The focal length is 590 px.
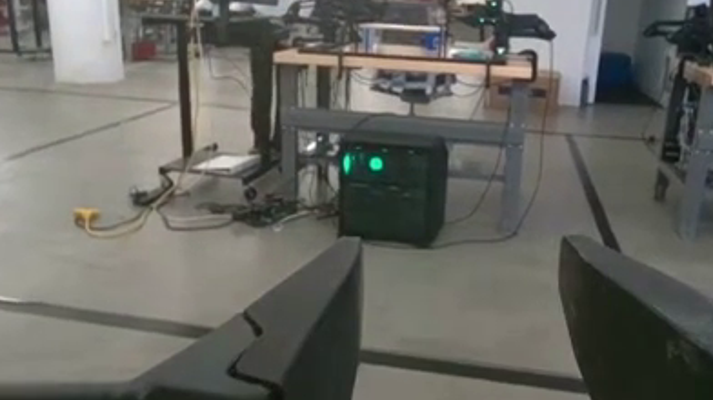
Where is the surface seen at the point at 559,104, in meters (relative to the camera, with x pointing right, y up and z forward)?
(2.066, 0.970, 5.804)

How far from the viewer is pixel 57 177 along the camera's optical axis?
3.515 metres

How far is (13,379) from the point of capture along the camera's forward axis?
6.071 feet

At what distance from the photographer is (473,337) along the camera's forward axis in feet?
6.721

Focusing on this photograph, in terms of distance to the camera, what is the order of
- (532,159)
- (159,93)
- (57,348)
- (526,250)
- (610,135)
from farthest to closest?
(159,93)
(610,135)
(532,159)
(526,250)
(57,348)

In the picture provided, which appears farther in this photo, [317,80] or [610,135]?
[610,135]

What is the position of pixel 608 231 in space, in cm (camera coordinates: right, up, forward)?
(128.7, -16.3, 293.3)

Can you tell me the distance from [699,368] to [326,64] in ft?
9.299

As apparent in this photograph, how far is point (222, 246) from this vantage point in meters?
2.726

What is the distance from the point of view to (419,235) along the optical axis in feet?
9.119

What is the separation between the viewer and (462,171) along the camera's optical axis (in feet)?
11.485

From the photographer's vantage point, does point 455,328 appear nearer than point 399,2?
Yes

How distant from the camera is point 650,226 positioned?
298.6cm

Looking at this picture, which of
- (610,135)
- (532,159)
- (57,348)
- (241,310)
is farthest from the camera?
(610,135)

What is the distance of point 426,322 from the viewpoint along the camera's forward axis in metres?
2.138

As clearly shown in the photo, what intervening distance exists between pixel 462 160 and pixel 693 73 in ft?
4.558

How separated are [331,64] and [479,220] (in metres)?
1.099

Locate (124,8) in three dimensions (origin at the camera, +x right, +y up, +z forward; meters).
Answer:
(-2.226, 1.858, 5.755)

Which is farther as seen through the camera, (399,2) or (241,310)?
(399,2)

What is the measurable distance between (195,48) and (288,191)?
942mm

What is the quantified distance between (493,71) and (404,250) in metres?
0.913

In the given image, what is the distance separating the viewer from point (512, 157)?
9.442ft

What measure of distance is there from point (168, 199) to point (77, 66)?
2874mm
